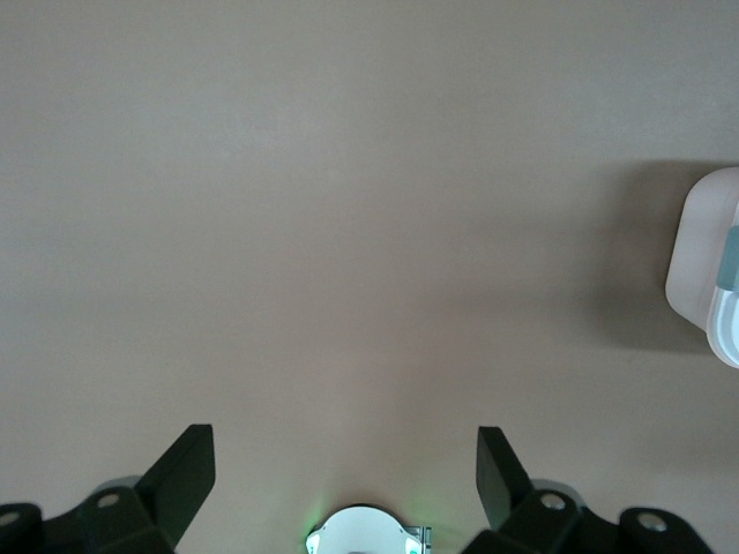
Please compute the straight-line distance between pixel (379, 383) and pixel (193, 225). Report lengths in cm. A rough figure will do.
35 centimetres.
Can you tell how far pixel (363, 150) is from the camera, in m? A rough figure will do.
0.59 metres.
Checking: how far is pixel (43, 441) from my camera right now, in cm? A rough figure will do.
74 centimetres.
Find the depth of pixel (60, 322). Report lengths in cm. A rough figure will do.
68 centimetres.
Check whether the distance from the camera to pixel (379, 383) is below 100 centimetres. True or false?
True.
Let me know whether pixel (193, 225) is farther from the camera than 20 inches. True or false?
True.
